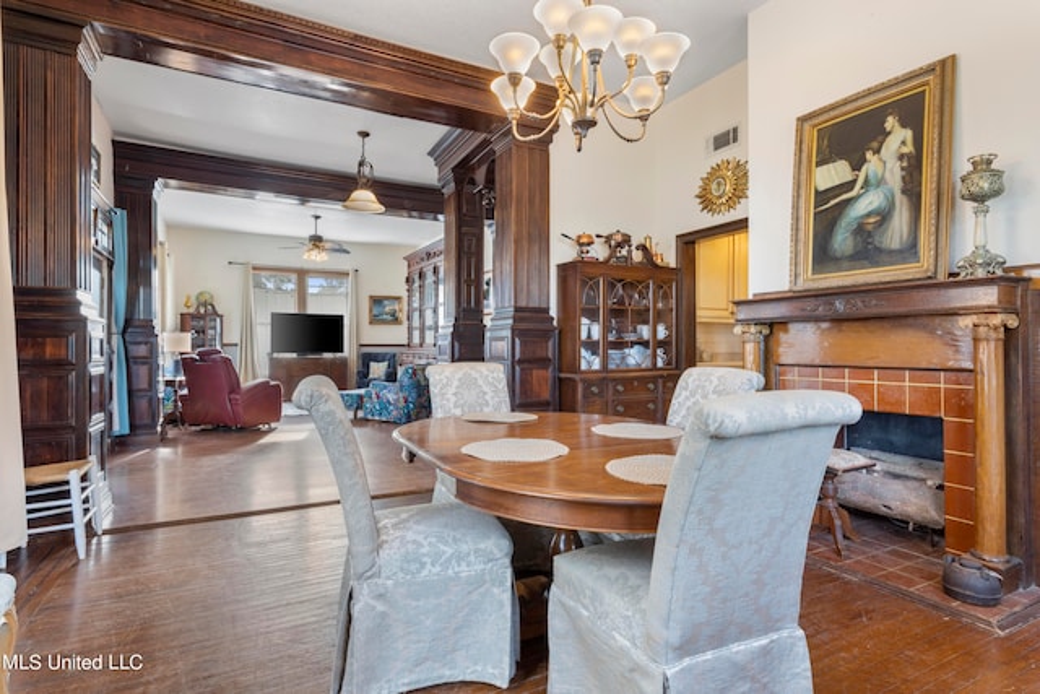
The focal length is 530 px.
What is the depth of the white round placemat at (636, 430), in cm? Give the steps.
Edges: (591, 428), (681, 433)
True size: about 36.9 cm
Apparent size = sqrt((681 - 591)^2 + (433 - 428)^2) = 90 px
Distance from the camera = focal length * true size / apparent size = 530 * 36.9 / 90 = 217.3 cm
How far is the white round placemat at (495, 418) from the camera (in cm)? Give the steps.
Edges: (460, 418), (538, 416)
True size: about 36.8 cm
Apparent size = sqrt((538 - 460)^2 + (418 - 416)^2) = 78 px
Distance from the camera = focal length * true size / apparent size = 530 * 36.8 / 78 = 250.1 cm
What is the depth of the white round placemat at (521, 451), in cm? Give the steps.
Edges: (460, 449), (568, 449)
True size: about 36.0 cm
Apparent size = 568 - 460 = 108 px
Distance from the camera = focal length * true size / apparent size = 530 * 36.0 / 108 = 176.7 cm
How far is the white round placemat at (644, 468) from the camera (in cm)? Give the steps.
Edges: (605, 466), (671, 471)
True size: about 19.1 cm
Apparent size = sqrt((671 - 605)^2 + (471 - 466)^2) = 66 px
Distance from the camera = focal length * true size / apparent size = 530 * 19.1 / 66 = 153.4 cm
